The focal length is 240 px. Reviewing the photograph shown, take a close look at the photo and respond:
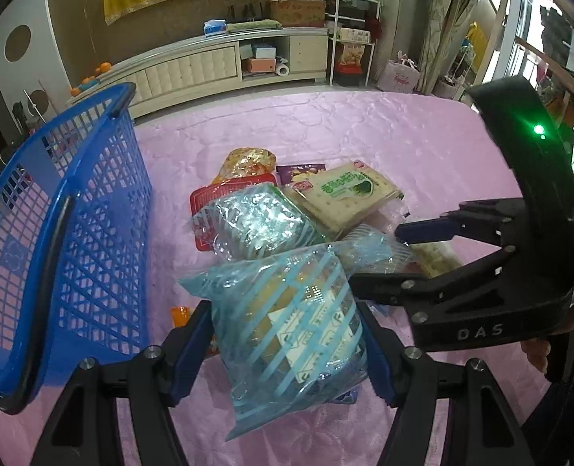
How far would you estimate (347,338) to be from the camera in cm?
8.8

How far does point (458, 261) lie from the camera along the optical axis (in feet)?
0.571

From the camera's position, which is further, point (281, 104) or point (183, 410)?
point (281, 104)

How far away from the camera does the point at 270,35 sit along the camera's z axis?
1.043 meters

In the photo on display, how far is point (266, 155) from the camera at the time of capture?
23.4cm

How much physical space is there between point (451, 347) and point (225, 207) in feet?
0.481

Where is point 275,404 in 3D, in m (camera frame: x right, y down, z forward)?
(-0.004, 0.065, 0.075)

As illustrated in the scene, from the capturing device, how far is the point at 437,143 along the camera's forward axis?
11.22 inches

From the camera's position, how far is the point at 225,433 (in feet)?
0.349

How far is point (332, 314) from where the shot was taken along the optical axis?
92 millimetres

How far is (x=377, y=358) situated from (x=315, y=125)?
0.283 m

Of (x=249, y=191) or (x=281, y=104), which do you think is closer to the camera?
(x=249, y=191)

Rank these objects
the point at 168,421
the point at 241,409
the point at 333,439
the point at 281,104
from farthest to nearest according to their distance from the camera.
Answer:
the point at 281,104 > the point at 333,439 > the point at 241,409 > the point at 168,421

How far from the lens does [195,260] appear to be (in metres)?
0.176

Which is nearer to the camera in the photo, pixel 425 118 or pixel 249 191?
pixel 249 191

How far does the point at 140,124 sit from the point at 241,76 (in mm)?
669

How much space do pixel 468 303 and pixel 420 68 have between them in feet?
6.480

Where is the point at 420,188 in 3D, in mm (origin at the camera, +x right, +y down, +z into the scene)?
(142, -49, 226)

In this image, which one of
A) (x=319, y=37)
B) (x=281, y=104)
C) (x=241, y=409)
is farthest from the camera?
(x=319, y=37)

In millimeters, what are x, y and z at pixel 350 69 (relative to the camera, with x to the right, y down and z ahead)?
(429, -1094, 1295)

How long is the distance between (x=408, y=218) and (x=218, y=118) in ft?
0.899

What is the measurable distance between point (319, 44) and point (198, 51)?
2.407 ft

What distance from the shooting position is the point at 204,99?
125.3cm
